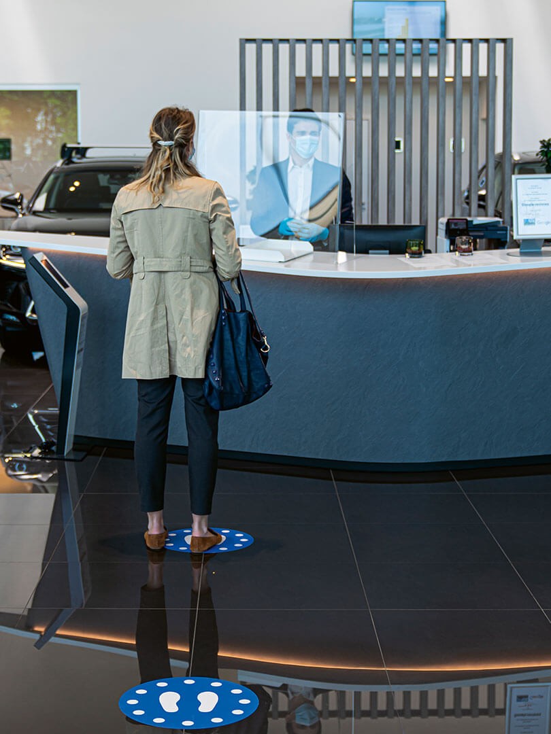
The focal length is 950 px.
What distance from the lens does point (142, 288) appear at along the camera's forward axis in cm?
318

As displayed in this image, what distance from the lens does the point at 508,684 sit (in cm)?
249

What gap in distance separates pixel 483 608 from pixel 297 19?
8.25 metres

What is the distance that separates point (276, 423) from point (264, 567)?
1.20 m

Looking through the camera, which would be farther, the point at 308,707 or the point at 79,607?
the point at 79,607

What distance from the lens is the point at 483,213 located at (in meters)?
7.74

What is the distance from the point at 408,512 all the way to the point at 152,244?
152cm

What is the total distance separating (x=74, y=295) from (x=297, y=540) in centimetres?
158

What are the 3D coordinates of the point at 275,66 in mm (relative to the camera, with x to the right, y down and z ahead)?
(3, -2327, 7332)

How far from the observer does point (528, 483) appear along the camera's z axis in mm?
4195

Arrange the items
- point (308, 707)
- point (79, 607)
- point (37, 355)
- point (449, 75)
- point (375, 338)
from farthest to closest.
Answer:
point (449, 75) > point (37, 355) > point (375, 338) > point (79, 607) > point (308, 707)

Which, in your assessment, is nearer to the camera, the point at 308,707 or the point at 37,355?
the point at 308,707

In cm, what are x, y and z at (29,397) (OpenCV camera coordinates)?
(-155, 20, 598)

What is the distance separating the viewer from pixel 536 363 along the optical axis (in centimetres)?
429

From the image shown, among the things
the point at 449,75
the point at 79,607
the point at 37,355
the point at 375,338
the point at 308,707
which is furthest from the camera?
the point at 449,75

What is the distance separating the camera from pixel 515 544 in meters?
3.48

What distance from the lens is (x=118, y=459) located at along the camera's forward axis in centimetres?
455

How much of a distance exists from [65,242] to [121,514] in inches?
52.7

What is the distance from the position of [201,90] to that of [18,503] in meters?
7.00

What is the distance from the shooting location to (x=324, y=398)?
4273mm

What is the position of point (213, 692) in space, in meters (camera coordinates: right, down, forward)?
(-0.16, 0.83, 2.42)

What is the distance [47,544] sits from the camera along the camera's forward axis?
3.47m
